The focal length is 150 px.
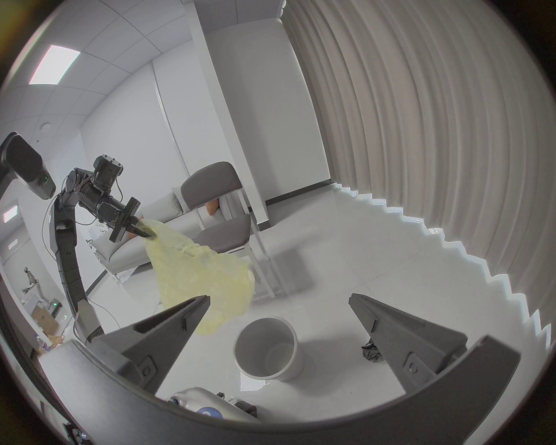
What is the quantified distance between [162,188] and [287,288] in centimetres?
232.8

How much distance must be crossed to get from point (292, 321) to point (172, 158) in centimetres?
243.8

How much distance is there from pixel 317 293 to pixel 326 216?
896 millimetres

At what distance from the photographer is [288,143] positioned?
1.98 m

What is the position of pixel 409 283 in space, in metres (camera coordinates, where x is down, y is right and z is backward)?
(0.317, 0.697, -0.601)

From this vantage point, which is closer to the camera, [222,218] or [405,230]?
[405,230]

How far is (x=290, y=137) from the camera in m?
1.95

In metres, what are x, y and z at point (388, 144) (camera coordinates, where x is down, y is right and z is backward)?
(-0.628, 0.883, -0.952)

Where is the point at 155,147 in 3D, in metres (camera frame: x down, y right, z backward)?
(-1.114, -1.799, -1.691)

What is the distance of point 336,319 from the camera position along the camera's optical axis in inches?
24.22

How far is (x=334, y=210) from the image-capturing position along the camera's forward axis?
1543 mm

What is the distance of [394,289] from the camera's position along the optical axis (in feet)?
2.02

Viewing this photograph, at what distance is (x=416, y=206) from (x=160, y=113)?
3.17m

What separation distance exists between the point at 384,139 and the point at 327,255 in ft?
3.39

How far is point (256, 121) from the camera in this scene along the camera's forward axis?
1.80 metres

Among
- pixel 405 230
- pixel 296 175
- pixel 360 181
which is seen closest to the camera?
pixel 405 230

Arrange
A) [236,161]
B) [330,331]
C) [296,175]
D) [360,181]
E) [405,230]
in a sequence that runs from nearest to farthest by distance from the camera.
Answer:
1. [330,331]
2. [405,230]
3. [236,161]
4. [360,181]
5. [296,175]

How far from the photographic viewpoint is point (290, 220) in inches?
66.26

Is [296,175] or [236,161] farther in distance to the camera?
[296,175]

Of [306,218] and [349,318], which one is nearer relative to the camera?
[349,318]

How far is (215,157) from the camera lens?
189.6 centimetres

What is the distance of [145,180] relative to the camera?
1.84 m

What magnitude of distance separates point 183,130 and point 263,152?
1.18m
